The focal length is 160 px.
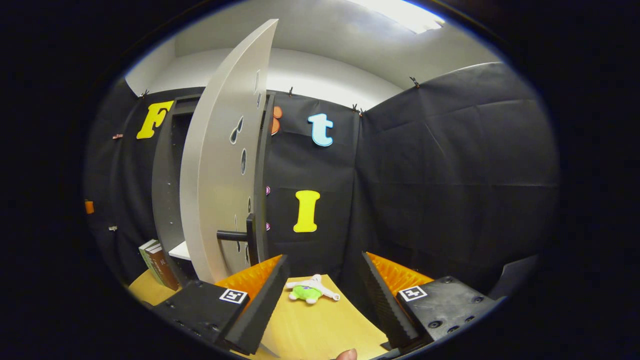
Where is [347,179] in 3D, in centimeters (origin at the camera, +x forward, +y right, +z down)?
(124.2, 21.1, -3.5)

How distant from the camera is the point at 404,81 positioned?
171.5 centimetres

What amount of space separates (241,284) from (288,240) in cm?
104.2

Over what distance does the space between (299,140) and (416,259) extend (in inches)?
42.93

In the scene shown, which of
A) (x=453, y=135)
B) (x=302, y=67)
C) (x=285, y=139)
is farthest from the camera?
(x=302, y=67)

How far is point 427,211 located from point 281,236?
35.51 inches

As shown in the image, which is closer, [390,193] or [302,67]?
[390,193]

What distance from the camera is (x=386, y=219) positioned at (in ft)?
2.994

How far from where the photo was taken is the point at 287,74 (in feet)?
3.625

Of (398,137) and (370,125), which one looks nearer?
(398,137)

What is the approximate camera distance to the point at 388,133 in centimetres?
94.6

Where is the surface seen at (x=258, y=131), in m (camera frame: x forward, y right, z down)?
(0.418, -0.179, -0.172)

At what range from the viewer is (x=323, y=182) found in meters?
1.149

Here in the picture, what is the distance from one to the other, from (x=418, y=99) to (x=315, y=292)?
4.246 ft

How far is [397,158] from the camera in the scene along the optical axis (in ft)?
2.863

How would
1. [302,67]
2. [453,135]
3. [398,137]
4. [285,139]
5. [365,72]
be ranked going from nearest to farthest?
[453,135] → [398,137] → [285,139] → [302,67] → [365,72]

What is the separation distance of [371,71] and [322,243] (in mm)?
2489

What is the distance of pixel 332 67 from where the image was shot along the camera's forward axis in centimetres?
136.8

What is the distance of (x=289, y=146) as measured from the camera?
1019mm

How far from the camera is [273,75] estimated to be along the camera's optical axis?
104.6 cm

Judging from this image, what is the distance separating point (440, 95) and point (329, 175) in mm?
958

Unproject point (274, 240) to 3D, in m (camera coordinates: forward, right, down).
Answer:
(0.996, -0.311, 0.434)
